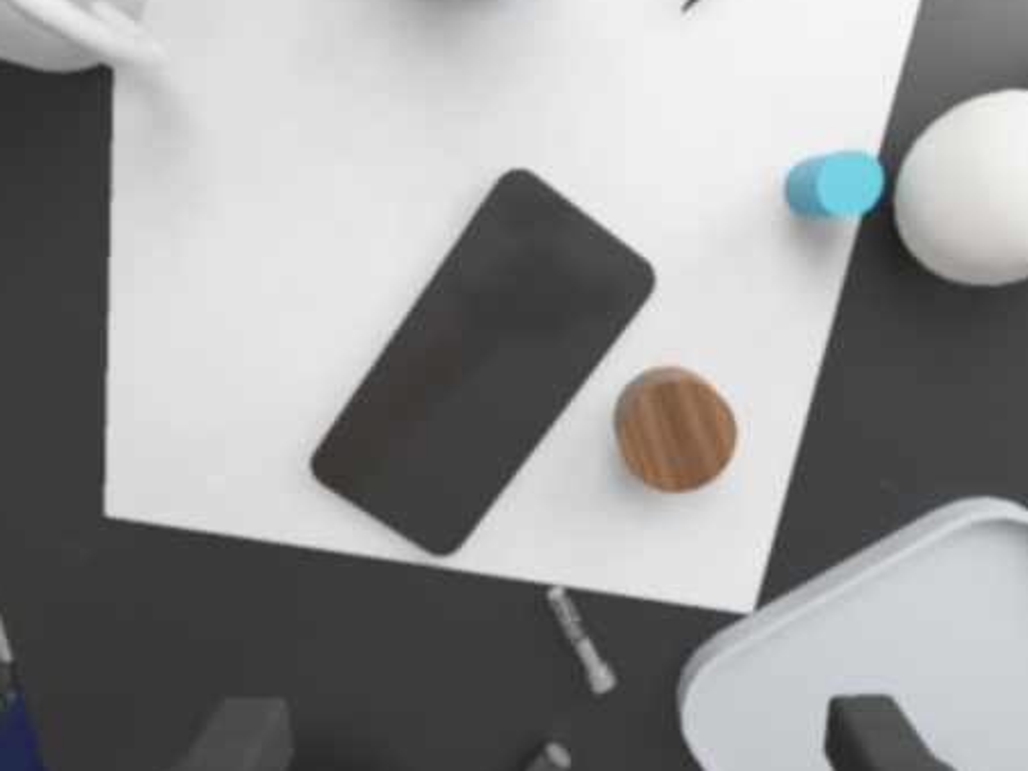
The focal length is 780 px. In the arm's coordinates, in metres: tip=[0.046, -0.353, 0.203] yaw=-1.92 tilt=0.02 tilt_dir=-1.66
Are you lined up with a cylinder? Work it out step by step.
Cylinder: at (674, 428)
Spot straight below the gripper: (544, 374)
Offset right in the picture ~ 0.051 m
Offset up in the picture ~ -0.018 m
Picture right, in the arm's axes = (cos(yaw), sin(yaw)) = (cos(-1.92), sin(-1.92)) = (-0.342, -0.940)
Picture up, in the arm's axes = (-sin(yaw), cos(yaw)) = (0.940, -0.342)
Move = offset right * picture right + offset up * picture up = 0.051 * (-0.342, -0.940) + (-0.018) * (0.940, -0.342) = (-0.034, -0.042) m
Goal = tip + move = (0.046, -0.353) + (-0.034, -0.042) = (0.012, -0.395) m
Distance to move = sqrt((-0.034)**2 + (-0.042)**2) = 0.054 m
Lined up (within 0.02 m)? 0.054 >= 0.02, so no
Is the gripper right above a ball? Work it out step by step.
Ball: at (1001, 187)
Spot straight below the gripper: (544, 374)
Offset right in the picture ~ 0.150 m
Offset up in the picture ~ 0.071 m
Picture right, in the arm's axes = (cos(yaw), sin(yaw)) = (cos(-1.92), sin(-1.92)) = (-0.342, -0.940)
Picture up, in the arm's axes = (-sin(yaw), cos(yaw)) = (0.940, -0.342)
Move = offset right * picture right + offset up * picture up = 0.150 * (-0.342, -0.940) + 0.071 * (0.940, -0.342) = (0.015, -0.165) m
Goal = tip + move = (0.046, -0.353) + (0.015, -0.165) = (0.061, -0.518) m
Distance to move = sqrt(0.015**2 + (-0.165)**2) = 0.166 m
Lined up (within 0.02 m)? 0.166 >= 0.02, so no
